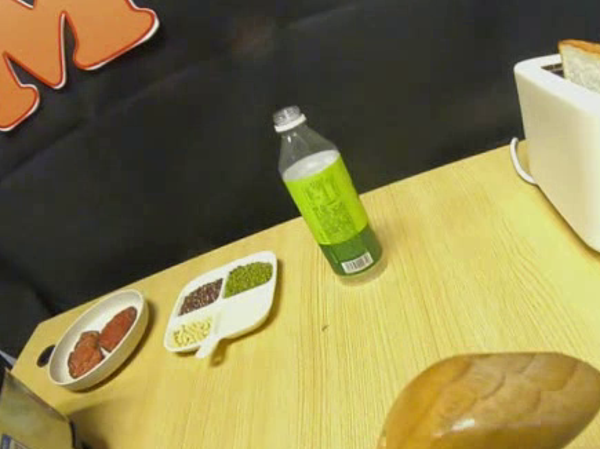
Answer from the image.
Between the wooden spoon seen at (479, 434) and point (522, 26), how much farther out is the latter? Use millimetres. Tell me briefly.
Just about 444 mm.
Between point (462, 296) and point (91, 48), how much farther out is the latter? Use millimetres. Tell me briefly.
Just about 213 mm.
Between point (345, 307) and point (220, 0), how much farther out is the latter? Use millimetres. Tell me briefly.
Just about 108 mm.
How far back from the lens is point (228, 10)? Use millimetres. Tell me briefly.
Approximately 545 mm.
